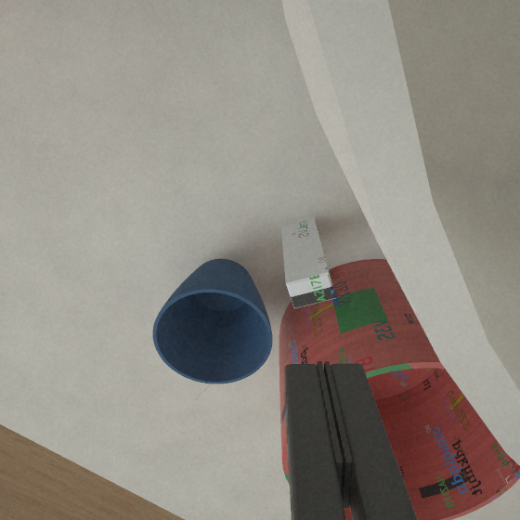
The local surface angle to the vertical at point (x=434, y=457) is 1 deg.
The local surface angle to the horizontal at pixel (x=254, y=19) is 0 deg.
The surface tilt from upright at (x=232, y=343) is 13 deg.
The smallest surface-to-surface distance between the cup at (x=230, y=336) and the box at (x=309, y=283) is 16 millimetres.
